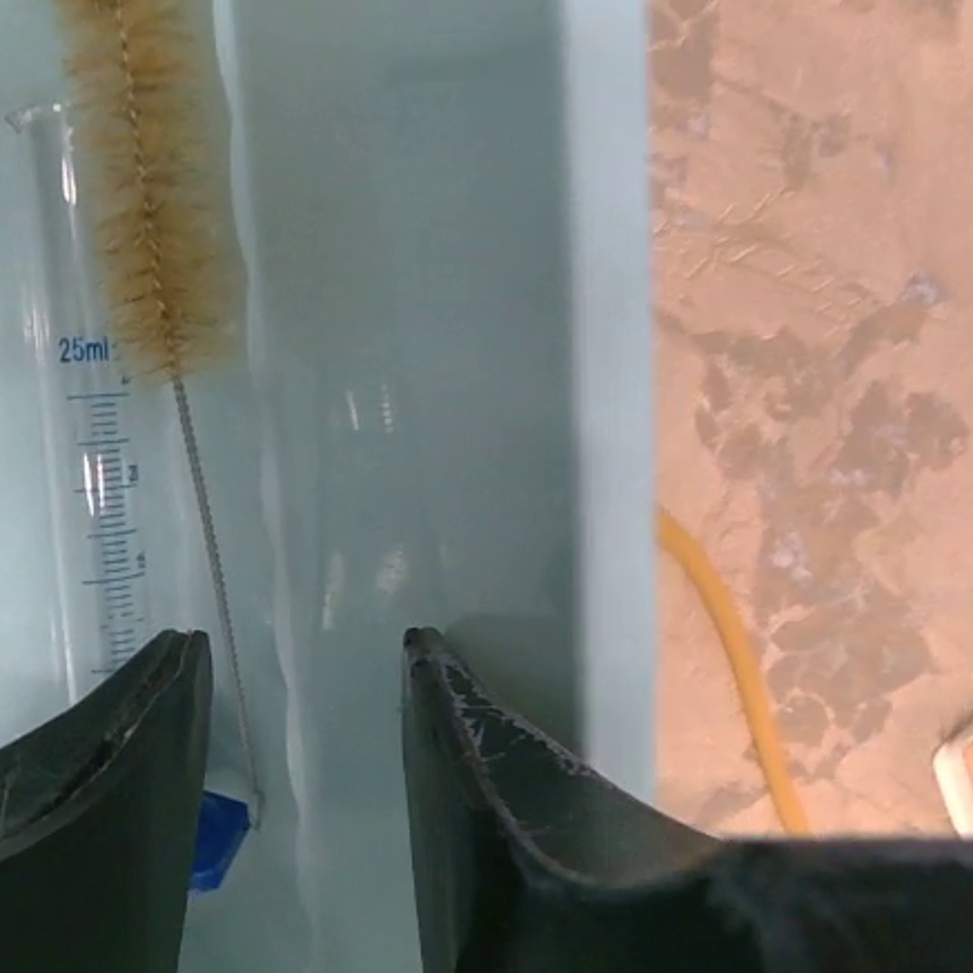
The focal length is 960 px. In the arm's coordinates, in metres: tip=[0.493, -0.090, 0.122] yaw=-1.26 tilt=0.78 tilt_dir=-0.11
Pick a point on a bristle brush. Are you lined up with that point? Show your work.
Bristle brush: pixel (141, 192)
Where the gripper would land, going straight down: (177, 541)
Gap right in the picture ≈ -0.012 m
Gap up in the picture ≈ 0.077 m
Picture right, in the arm's axes = (cos(yaw), sin(yaw)) = (cos(-1.26), sin(-1.26)) = (0.306, -0.952)
Picture up, in the arm's axes = (-sin(yaw), cos(yaw)) = (0.952, 0.306)
Move = gap right * picture right + gap up * picture up = -0.012 * (0.306, -0.952) + 0.077 * (0.952, 0.306) = (0.070, 0.035) m
Target = tip + move = (0.493, -0.090) + (0.070, 0.035) = (0.563, -0.055) m
Length of the move = sqrt(0.070^2 + 0.035^2) = 0.078 m
Lined up (within 0.02 m)? 0.078 >= 0.02, so no
